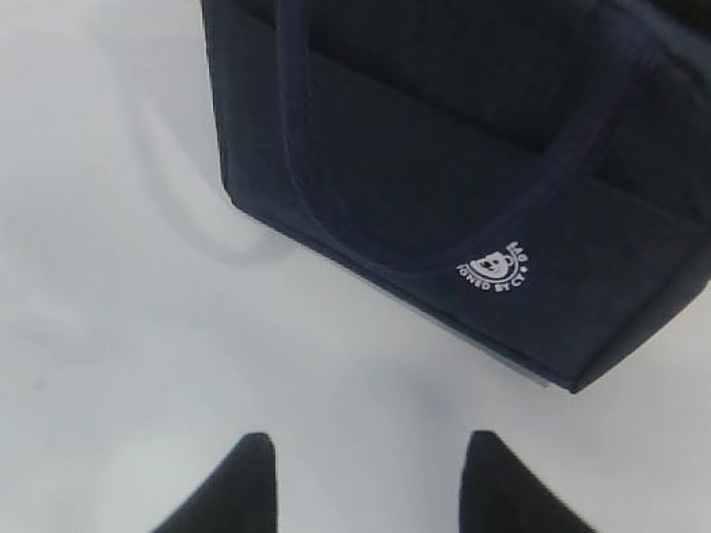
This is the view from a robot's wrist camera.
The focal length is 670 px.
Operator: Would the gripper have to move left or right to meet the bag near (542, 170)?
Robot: It's right for the bag near (542, 170).
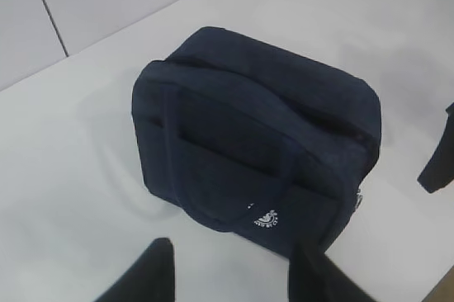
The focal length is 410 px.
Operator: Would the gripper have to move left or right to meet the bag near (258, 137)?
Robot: It's right for the bag near (258, 137).
